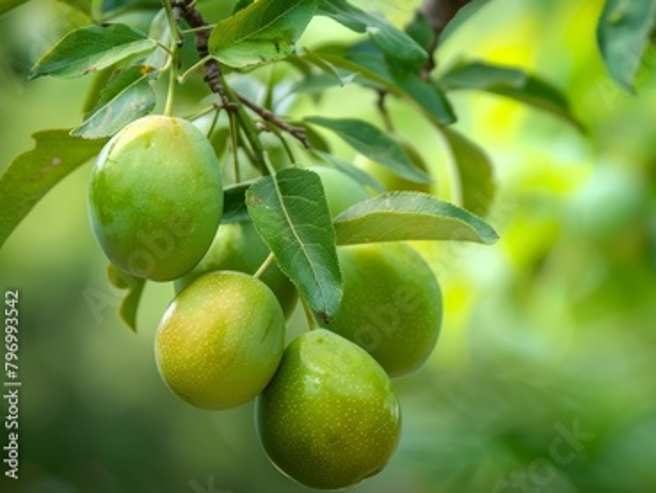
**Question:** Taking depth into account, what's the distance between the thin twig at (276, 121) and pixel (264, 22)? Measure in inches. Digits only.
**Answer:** 1.8

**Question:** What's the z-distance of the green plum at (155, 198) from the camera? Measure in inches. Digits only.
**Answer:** 19.9

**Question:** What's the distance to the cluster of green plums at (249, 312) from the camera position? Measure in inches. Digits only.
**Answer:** 20.3

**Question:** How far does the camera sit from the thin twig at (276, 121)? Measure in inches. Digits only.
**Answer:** 22.8

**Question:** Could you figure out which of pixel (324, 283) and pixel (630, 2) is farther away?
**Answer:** pixel (630, 2)

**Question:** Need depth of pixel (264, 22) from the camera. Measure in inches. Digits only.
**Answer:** 21.3

